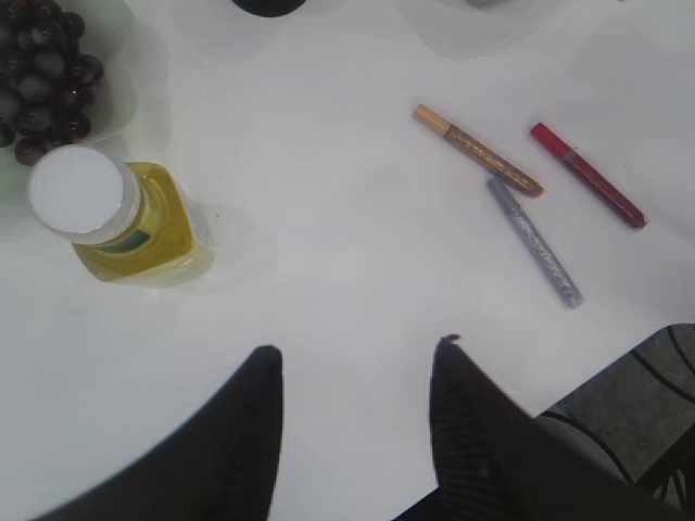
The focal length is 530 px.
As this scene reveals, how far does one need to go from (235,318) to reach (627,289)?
0.335 meters

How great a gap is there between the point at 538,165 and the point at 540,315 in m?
0.130

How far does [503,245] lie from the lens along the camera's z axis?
457mm

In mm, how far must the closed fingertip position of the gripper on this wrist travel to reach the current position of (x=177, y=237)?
201

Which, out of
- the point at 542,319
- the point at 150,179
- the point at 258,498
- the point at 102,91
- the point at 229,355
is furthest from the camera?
the point at 542,319

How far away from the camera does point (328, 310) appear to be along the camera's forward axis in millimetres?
431

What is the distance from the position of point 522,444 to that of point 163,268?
0.264m

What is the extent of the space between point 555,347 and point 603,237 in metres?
0.106

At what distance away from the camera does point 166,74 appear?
436 mm

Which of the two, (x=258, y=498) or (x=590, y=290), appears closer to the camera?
(x=258, y=498)

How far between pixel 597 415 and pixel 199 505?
135.4cm

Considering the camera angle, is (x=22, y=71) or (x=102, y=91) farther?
(x=102, y=91)

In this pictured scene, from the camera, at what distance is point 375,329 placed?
0.435m

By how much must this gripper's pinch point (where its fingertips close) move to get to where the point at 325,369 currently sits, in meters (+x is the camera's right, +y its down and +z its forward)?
(-0.021, 0.069, 0.306)

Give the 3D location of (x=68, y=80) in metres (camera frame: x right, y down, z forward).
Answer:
(-0.187, -0.108, 0.360)

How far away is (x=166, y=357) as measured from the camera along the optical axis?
0.411 m

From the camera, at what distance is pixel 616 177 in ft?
1.566

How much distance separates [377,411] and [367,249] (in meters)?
0.131

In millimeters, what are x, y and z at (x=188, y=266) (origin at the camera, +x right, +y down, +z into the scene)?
(-105, 15, 352)

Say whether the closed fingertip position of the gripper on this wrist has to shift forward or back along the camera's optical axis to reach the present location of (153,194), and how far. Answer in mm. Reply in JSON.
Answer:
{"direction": "forward", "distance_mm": 156}

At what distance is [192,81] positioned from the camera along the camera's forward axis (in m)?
0.438

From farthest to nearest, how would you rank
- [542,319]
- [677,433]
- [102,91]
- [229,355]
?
[677,433] → [542,319] → [229,355] → [102,91]

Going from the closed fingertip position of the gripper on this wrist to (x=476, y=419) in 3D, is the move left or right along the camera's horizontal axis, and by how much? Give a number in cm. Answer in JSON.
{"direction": "right", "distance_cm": 1.8}

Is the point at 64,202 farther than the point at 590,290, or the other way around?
the point at 590,290

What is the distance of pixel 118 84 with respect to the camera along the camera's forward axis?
0.381m

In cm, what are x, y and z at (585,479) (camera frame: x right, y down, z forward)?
(3.1, 3.1, 7.0)

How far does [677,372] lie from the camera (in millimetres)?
1205
